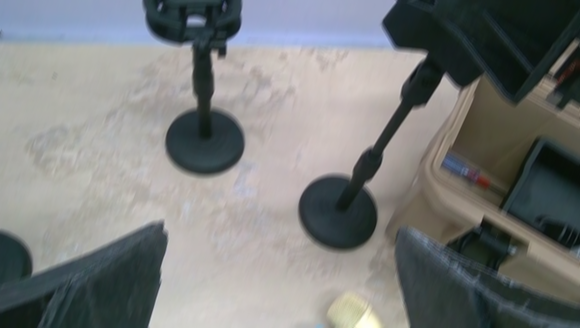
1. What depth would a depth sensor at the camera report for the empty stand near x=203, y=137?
525 millimeters
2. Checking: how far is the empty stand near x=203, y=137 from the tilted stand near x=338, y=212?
212 millimeters
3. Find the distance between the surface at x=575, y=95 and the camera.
180 millimeters
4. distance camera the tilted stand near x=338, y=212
505 millimeters
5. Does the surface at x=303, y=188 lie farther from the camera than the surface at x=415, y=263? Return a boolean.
true
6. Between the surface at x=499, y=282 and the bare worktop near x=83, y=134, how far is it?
554 millimeters
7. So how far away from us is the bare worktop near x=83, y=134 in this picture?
524 millimeters
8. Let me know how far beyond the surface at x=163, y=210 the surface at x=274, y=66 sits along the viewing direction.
169 millimeters
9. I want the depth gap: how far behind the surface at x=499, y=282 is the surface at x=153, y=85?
500 millimeters
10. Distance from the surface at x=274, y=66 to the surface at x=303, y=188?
240 millimeters
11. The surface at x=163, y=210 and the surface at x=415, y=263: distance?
419 millimeters
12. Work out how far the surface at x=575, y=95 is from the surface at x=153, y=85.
546 millimeters
